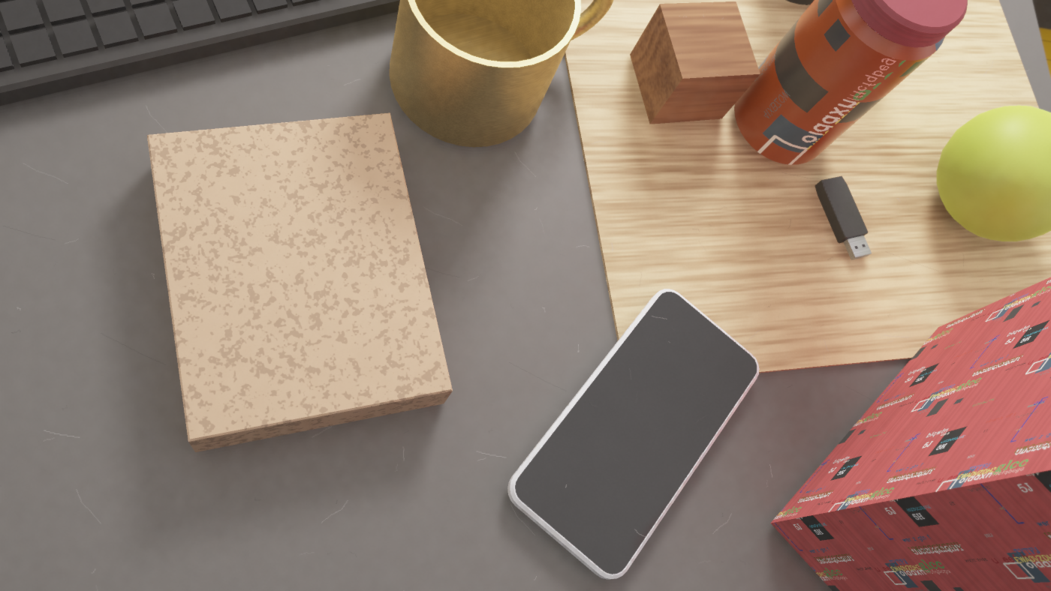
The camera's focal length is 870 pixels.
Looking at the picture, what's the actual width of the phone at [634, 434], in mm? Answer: 69 millimeters.
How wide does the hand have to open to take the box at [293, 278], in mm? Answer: 114 millimeters.
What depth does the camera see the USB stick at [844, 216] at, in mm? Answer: 507 millimeters.
